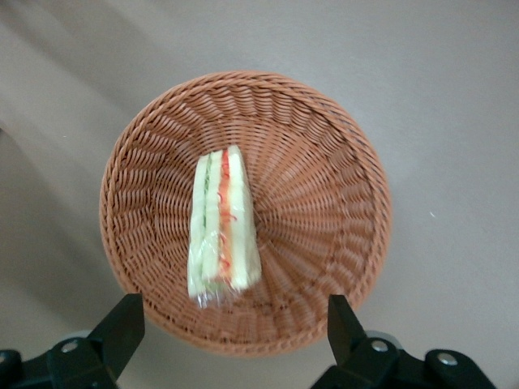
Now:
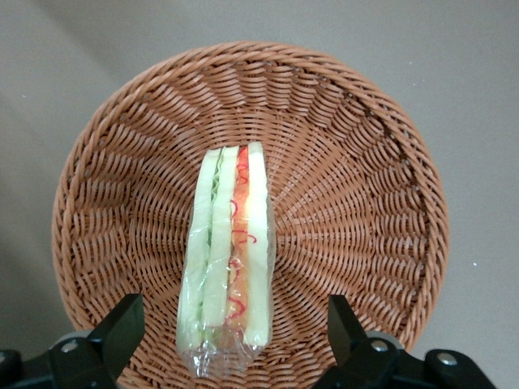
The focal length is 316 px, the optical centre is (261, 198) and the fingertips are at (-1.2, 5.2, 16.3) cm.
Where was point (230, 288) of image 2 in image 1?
[219, 253]
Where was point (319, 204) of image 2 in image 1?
[291, 184]
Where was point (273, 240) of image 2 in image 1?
[250, 217]
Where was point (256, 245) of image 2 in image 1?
[237, 222]
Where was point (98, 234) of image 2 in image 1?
[133, 229]
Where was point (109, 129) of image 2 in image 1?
[127, 153]
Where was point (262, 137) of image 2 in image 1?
[240, 139]
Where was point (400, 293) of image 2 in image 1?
[362, 245]
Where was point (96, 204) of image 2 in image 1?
[128, 208]
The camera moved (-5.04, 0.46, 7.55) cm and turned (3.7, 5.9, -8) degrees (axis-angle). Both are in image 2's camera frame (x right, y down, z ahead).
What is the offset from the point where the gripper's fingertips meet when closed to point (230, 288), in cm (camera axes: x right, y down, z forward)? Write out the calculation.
Same point in image 1: (219, 253)
Lens distortion: small
Corrected for the turn = (219, 253) rotated by (-3.7, -5.9, 8) degrees = (176, 267)
Parallax in x = 176 - 230 = -54 px
Pixels from centre = 176 - 261 = -85 px
Depth = (focal length * move right - pixels from centre * move ahead) / parallax = (316 * (-5.04) - (-85) * 7.55) / (-54) = (-1592.64 - (-641.75)) / (-54) = -950.89 / (-54) = 17.6 cm
Right of the camera = (x - centre x) * depth / focal length = (230 - 261) * 17.6 / 316 = -1.7 cm
Down from the camera = (y - centre y) * depth / focal length = (288 - 198) * 17.6 / 316 = 5.0 cm
Offset = (right, down, depth) - fingertips = (-1.7, 5.0, 17.6) - (-1.2, 5.2, 16.3) = (-0.5, -0.2, 1.3) cm
Is that point where the fingertips would close? maybe
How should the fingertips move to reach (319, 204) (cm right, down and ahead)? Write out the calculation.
Same point in image 1: (291, 184)
Lens distortion: small
Corrected for the turn = (291, 184) rotated by (-3.7, -5.9, 8) degrees = (259, 206)
Parallax in x = 259 - 319 = -60 px
Pixels from centre = 259 - 261 = -2 px
Depth = (focal length * move right - pixels from centre * move ahead) / parallax = (316 * (-5.04) - (-2) * 7.55) / (-60) = (-1592.64 - (-15.1)) / (-60) = -1577.54 / (-60) = 26.3 cm
Right of the camera = (x - centre x) * depth / focal length = (319 - 261) * 26.3 / 316 = 4.8 cm
Down from the camera = (y - centre y) * depth / focal length = (204 - 198) * 26.3 / 316 = 0.5 cm
Offset = (right, down, depth) - fingertips = (4.8, 0.5, 26.3) - (-1.2, 5.2, 16.3) = (6.0, -4.7, 10.0) cm
Is that point where the fingertips would close? no
